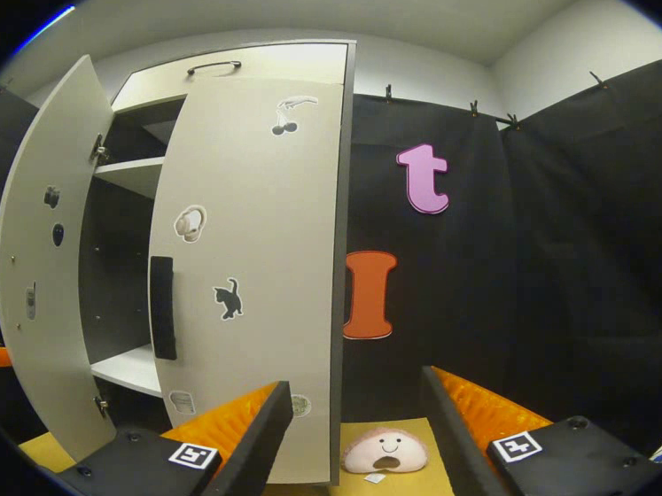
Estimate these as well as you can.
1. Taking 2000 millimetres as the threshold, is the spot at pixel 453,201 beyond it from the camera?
no
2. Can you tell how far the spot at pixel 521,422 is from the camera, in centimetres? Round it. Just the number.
7
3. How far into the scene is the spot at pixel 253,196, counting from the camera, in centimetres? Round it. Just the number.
39
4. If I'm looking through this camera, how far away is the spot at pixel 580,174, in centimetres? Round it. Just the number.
65
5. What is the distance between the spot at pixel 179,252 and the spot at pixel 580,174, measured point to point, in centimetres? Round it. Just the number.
114
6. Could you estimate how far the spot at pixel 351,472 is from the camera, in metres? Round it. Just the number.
0.51
